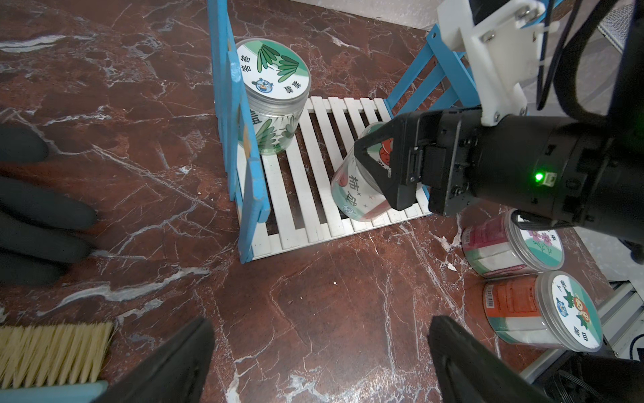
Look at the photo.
The camera is separated from pixel column 100, row 90 by 268 mm.
The camera is separated from pixel column 237, row 367 by 212 mm.
The camera is separated from pixel column 253, row 19 by 409 mm.
The camera is separated from pixel column 166, row 238 by 233 mm.
The camera is separated from pixel column 287, row 92 by 223 mm.
